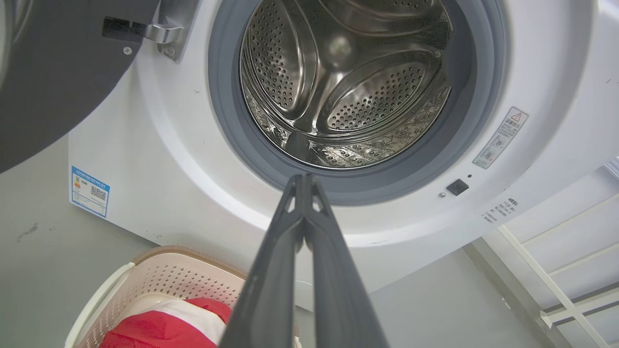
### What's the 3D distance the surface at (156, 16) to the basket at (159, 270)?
15.1 inches

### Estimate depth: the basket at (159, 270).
15.9 inches

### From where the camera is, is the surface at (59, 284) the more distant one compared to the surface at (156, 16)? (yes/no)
yes

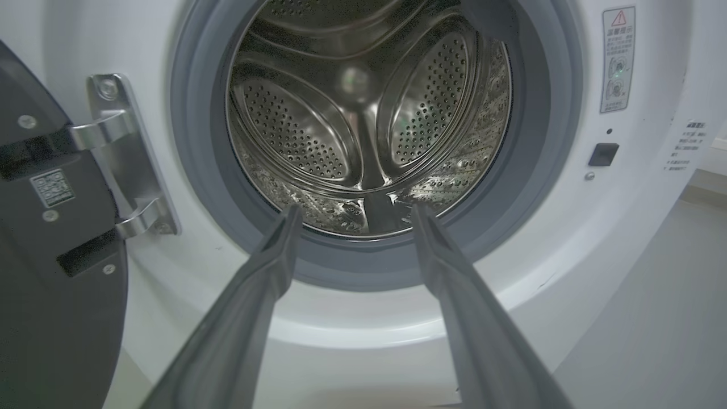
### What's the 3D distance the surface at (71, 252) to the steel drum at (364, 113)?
20.2 inches

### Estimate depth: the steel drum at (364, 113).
23.7 inches

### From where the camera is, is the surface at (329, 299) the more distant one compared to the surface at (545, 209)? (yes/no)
yes

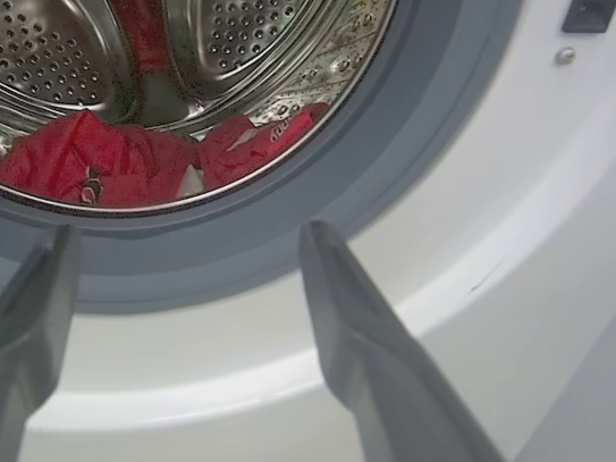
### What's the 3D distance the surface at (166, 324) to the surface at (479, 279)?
7.3 inches

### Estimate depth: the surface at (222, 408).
14.2 inches

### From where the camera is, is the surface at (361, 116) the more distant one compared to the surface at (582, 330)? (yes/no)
no

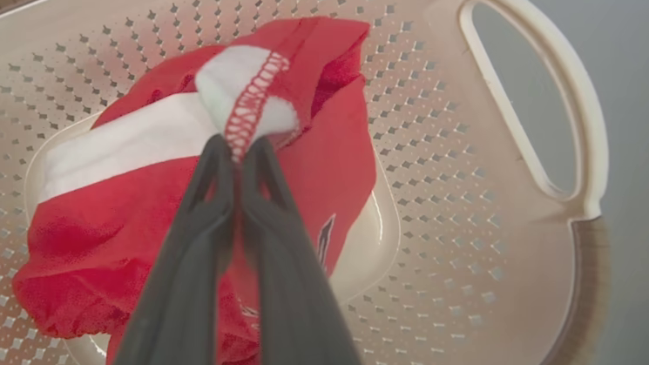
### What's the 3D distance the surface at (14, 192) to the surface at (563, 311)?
11.6 inches

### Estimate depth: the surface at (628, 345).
15.6 inches

